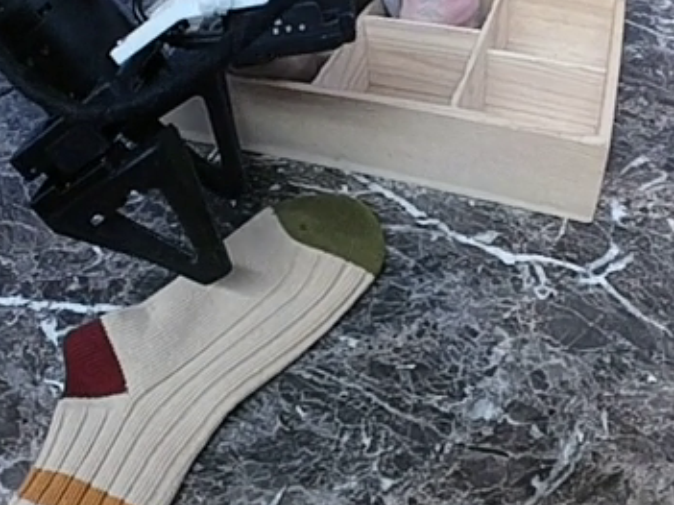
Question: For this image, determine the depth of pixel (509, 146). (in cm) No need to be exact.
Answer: 31

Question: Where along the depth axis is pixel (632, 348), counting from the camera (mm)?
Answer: 278

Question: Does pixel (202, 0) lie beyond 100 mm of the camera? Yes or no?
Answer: yes

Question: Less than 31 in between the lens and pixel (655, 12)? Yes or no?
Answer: yes

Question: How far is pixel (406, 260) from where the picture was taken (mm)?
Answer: 325

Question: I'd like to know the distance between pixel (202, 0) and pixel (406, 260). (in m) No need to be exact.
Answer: 0.16

